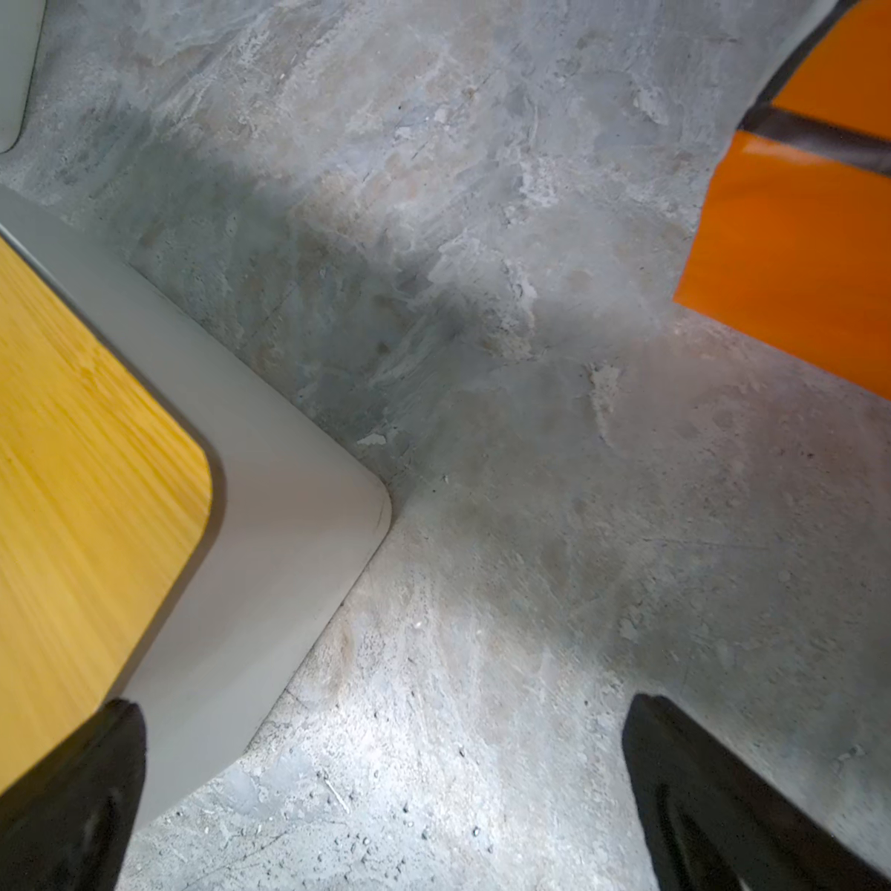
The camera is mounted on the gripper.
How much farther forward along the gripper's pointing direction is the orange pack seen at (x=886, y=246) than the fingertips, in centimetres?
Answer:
2.8
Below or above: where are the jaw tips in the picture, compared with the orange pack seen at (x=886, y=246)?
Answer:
below
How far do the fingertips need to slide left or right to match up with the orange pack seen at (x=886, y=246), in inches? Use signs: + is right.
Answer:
+3.4
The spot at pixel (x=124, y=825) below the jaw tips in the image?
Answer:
yes
